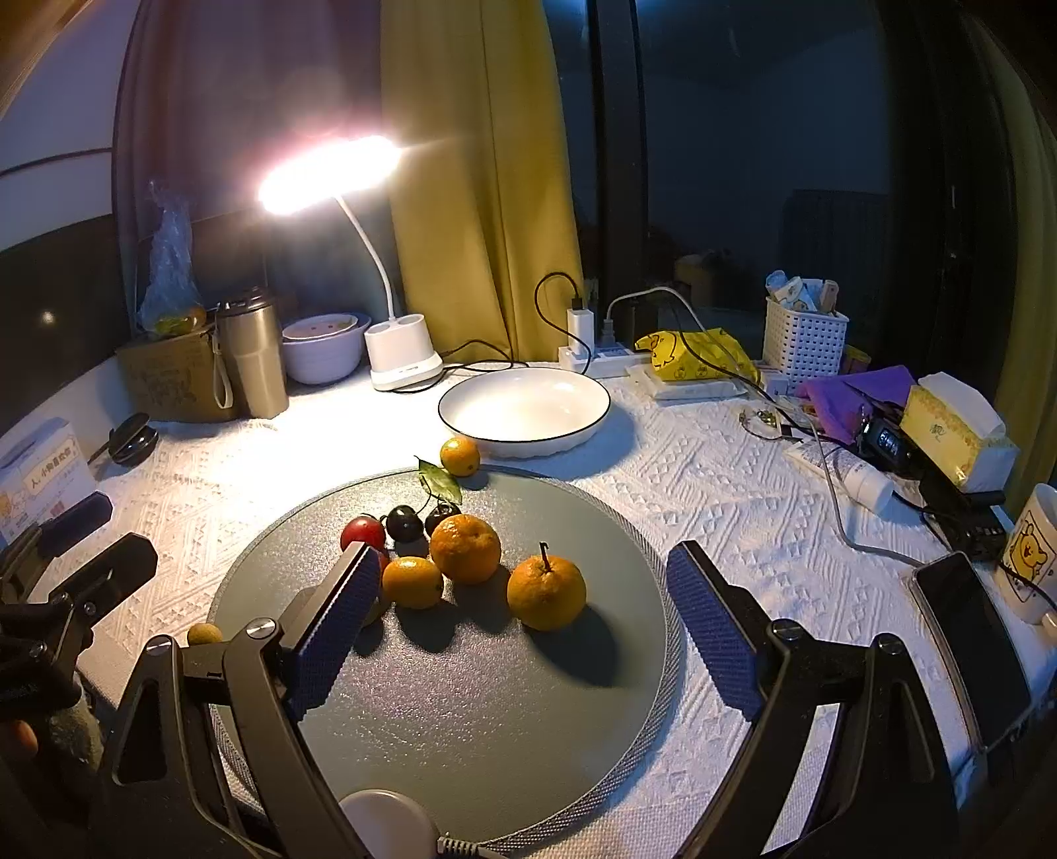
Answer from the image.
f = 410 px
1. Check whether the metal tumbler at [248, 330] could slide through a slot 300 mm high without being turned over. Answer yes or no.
Yes.
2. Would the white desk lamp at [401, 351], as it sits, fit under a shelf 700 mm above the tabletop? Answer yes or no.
Yes.
